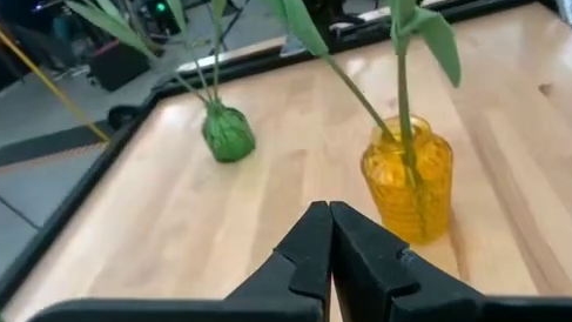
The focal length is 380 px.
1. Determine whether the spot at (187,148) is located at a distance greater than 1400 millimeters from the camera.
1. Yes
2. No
2
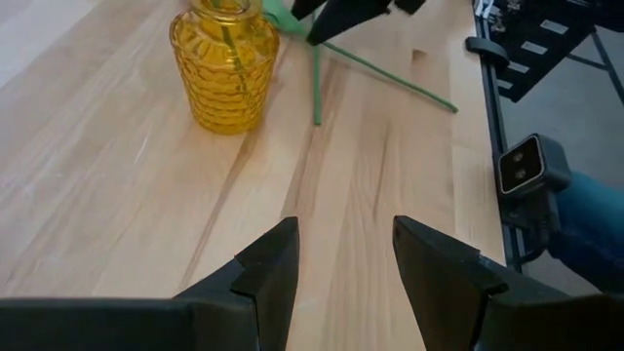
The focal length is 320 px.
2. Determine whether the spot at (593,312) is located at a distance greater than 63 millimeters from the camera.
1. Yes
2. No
2
